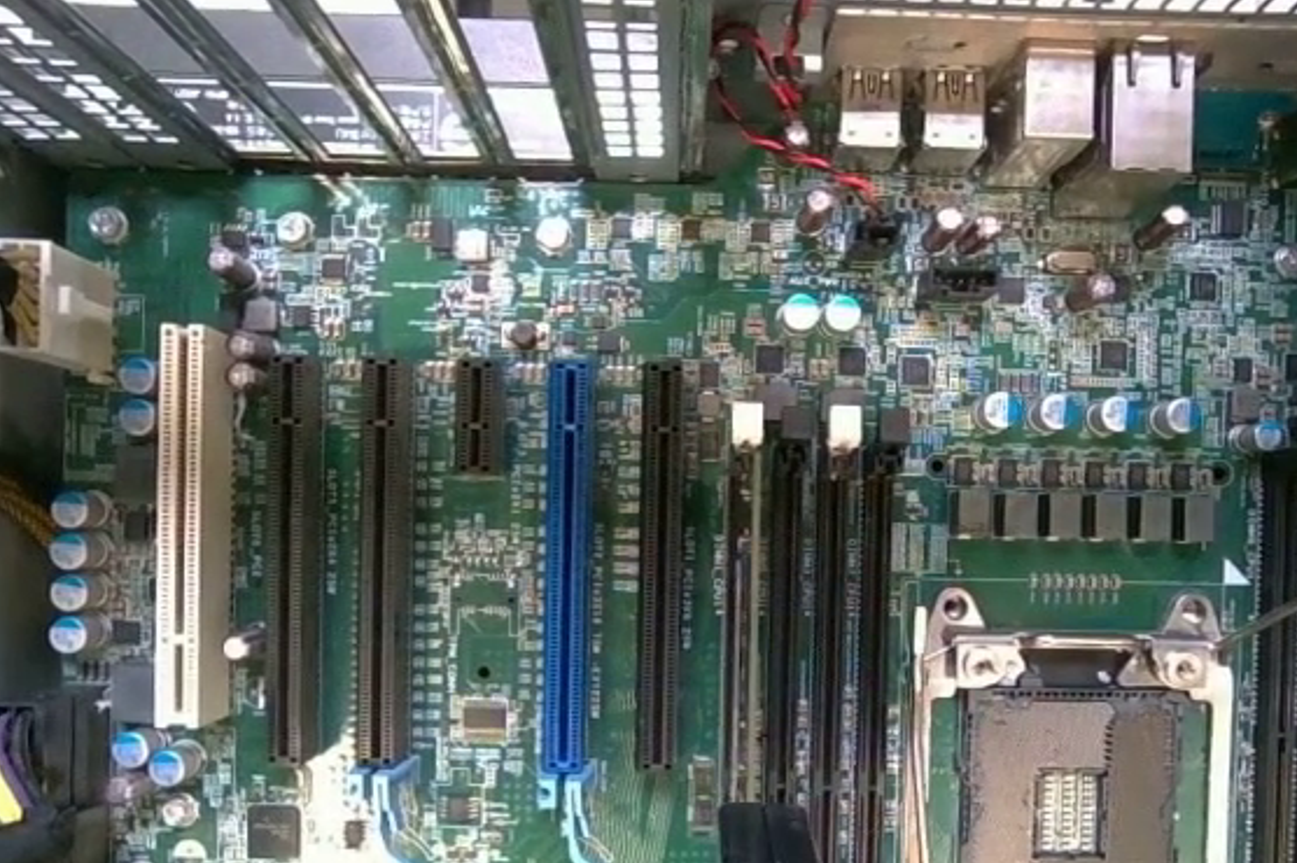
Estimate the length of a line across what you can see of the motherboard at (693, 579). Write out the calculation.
Physical size ~ 27.3 cm
Endpoints: (55, 627), (1260, 538)
Size in pixels = sqrt((1260 - 55)**2 + (627 - 538)**2) = 1208 px
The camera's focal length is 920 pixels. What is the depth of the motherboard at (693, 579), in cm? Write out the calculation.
Depth = focal length * physical size / size in pixels = 920 * 27.3 / 1208 = 20.8 cm
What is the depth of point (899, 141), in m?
0.194
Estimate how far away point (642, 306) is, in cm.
20.9
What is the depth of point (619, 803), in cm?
21.1
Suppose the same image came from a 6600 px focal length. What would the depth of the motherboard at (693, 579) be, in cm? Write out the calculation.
Depth = focal length * physical size / size in pixels = 6600 * 27.3 / 1208 = 149.2 cm
